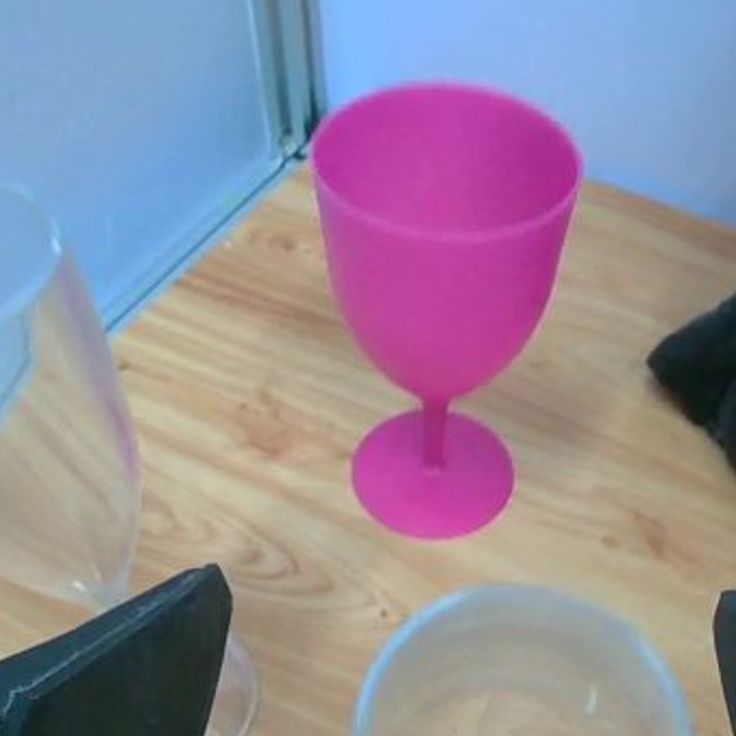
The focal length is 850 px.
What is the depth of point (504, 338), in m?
0.29
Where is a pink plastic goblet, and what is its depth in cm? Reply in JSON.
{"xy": [447, 184], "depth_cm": 30.9}
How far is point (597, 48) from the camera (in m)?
0.48
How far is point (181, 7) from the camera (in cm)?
47.5
